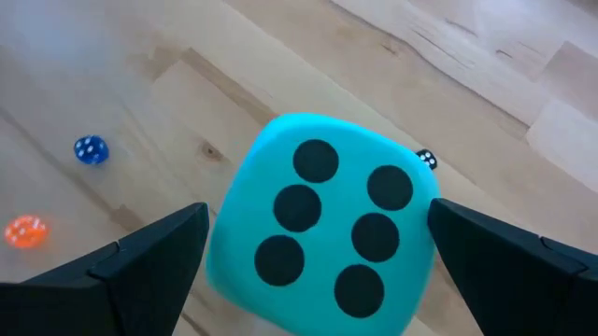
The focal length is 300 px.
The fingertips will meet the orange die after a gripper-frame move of 174 mm left, 44 mm down and 59 mm forward.
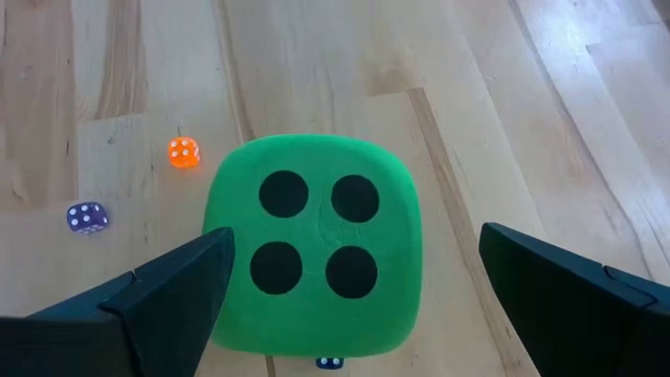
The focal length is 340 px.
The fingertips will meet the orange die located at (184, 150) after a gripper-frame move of 94 mm left, 7 mm up and 90 mm forward.
